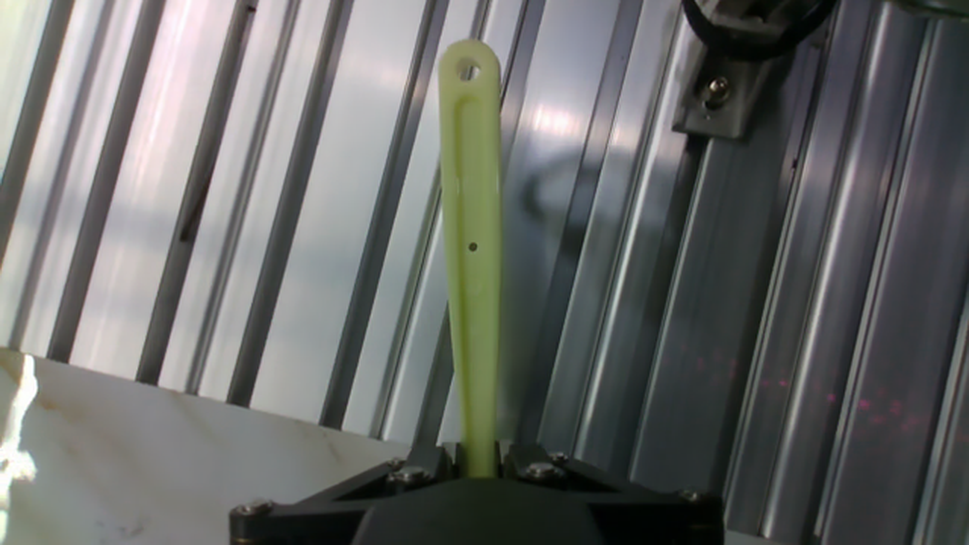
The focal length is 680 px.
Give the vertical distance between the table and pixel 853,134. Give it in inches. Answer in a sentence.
It's 0.0 inches up.
